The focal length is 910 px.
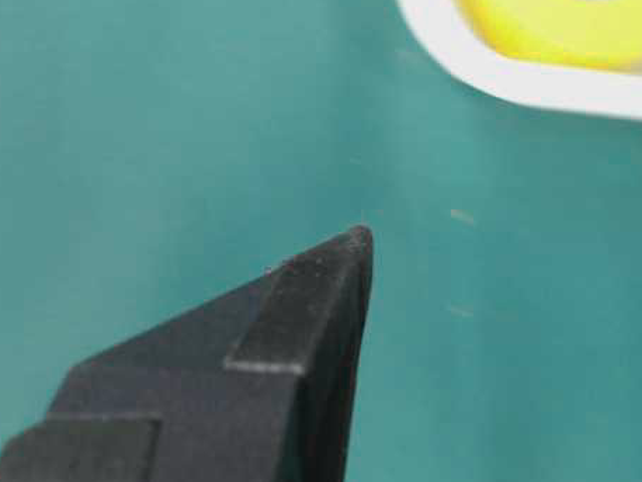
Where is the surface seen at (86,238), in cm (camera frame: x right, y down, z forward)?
(-6.1, -0.1, 24.1)

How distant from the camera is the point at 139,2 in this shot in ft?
0.872

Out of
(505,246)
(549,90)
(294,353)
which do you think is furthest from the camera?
(505,246)

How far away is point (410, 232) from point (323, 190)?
0.028 metres

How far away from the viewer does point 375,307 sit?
25.2cm

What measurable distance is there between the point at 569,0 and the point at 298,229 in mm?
108

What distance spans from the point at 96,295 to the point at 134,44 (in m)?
0.074

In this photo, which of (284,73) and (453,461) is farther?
(284,73)

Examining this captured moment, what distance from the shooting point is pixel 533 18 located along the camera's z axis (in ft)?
0.882

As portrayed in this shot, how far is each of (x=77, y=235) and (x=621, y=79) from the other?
0.493ft

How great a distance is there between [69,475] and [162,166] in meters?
0.183

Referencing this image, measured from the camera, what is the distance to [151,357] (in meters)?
0.092

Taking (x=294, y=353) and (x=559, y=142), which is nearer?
(x=294, y=353)

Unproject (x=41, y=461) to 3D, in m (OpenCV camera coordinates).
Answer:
(-0.023, 0.018, 0.076)

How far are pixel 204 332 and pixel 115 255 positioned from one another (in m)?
0.148

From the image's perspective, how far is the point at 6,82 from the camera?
250 millimetres

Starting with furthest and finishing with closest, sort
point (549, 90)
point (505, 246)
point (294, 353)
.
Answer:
point (505, 246) → point (549, 90) → point (294, 353)

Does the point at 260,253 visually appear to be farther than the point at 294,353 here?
Yes

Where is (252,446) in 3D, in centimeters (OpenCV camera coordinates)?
(-0.6, 1.7, 7.7)

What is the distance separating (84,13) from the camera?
261mm

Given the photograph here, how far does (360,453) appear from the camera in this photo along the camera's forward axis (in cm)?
23.9

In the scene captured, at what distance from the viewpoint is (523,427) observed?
25.0 centimetres

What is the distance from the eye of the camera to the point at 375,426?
0.793ft
